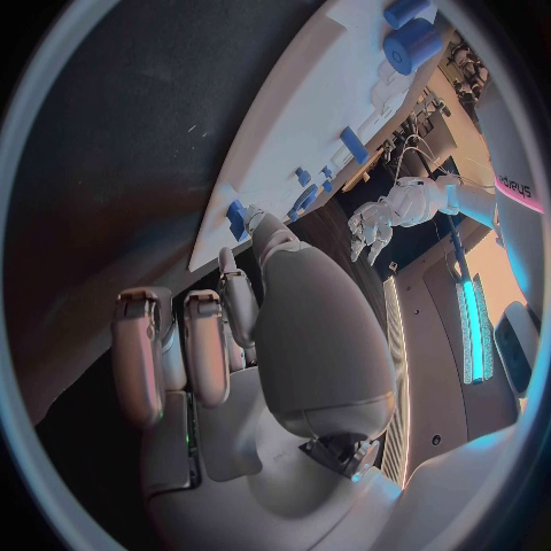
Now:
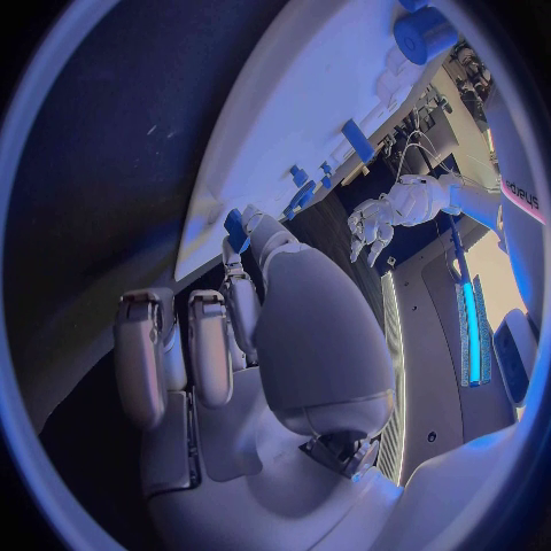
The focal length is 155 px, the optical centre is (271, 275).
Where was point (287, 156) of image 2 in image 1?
[293, 159]
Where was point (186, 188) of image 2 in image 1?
[209, 182]
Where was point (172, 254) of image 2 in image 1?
[190, 243]
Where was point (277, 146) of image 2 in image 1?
[286, 149]
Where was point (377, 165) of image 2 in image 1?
[377, 172]
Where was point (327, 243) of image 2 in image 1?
[329, 249]
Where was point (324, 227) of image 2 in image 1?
[326, 233]
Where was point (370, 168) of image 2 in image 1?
[370, 174]
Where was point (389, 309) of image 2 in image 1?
[391, 312]
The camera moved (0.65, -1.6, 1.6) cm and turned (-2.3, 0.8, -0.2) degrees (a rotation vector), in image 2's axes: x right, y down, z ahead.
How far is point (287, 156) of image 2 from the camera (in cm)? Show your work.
Match in image 1: (293, 159)
Lens distortion: too large to triangulate
Estimated depth ≈ 10.3 cm
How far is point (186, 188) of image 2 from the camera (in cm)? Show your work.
Match in image 1: (209, 182)
Lens distortion: too large to triangulate
Estimated depth ≈ 8.3 cm
